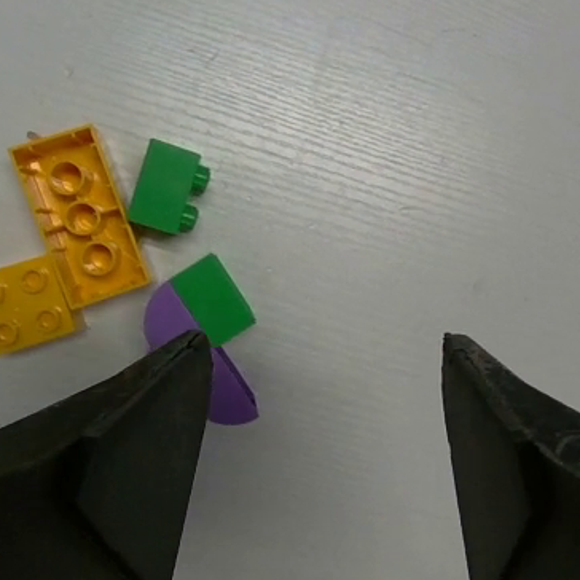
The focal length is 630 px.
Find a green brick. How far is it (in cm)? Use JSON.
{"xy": [207, 290], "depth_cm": 23.6}
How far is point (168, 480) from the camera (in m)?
0.114
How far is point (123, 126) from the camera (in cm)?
25.5
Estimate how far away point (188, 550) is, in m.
0.272
